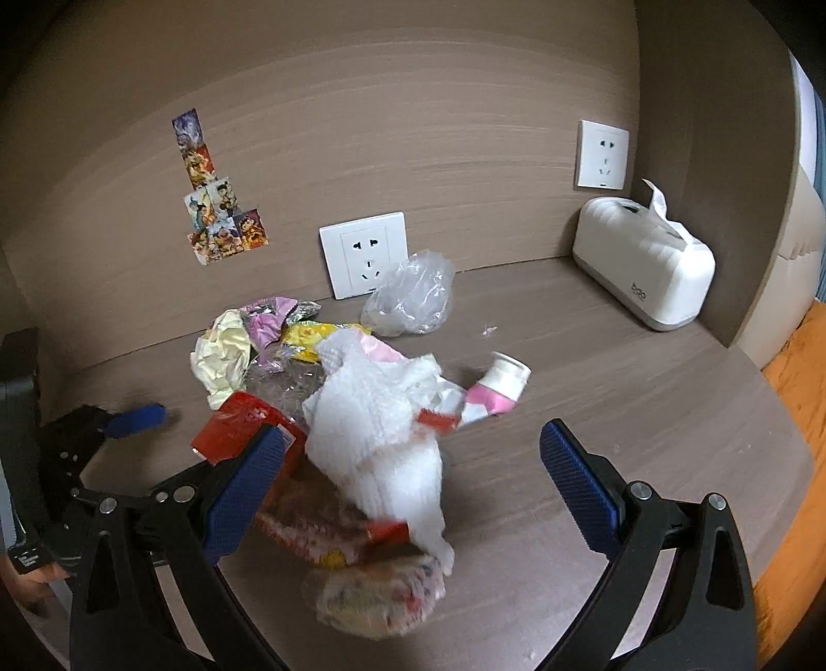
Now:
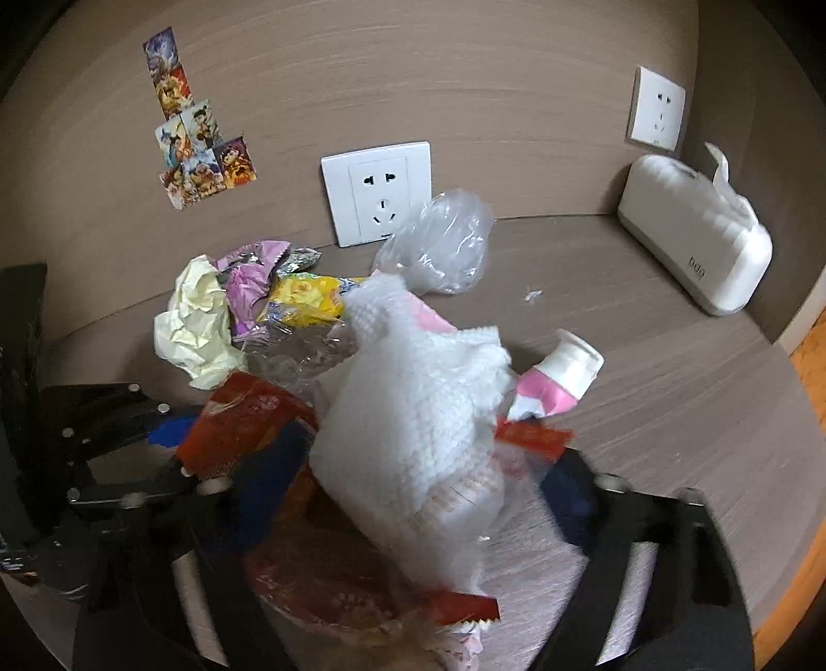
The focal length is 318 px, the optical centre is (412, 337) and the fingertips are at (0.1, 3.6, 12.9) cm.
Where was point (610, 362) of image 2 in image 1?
[557, 376]
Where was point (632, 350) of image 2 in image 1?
[579, 365]
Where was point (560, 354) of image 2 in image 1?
[495, 369]
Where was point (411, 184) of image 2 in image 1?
[390, 247]
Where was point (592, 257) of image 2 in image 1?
[546, 294]
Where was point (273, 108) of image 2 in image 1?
[281, 186]
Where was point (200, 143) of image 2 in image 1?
[222, 212]
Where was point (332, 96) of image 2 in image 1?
[327, 178]
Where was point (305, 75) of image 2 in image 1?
[306, 160]
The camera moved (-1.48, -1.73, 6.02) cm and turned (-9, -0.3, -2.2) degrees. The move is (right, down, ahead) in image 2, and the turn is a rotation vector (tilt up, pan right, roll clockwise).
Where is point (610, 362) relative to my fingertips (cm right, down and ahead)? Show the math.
Match in image 1: (557, 376)
Lens distortion: too large to triangulate
Estimated depth ≈ 17.5 cm
Right of the camera ≈ 12.7 cm
Down from the camera ≈ 1.6 cm
From the fingertips = (right, down, depth) - fingertips = (12.7, 1.6, 17.5) - (0.1, 3.6, 12.9) = (12.6, -2.0, 4.6) cm
If I closed now, would that point be between the fingertips? no
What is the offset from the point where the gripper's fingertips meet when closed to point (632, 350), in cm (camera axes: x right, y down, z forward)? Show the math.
Match in image 1: (579, 365)
Lens distortion: too large to triangulate
Estimated depth ≈ 17.9 cm
Right of the camera ≈ 15.0 cm
Down from the camera ≈ 0.9 cm
From the fingertips = (right, down, depth) - fingertips = (15.0, 0.9, 17.9) - (0.1, 3.6, 12.9) = (14.9, -2.7, 5.0) cm
If I closed now, would that point be between the fingertips? no
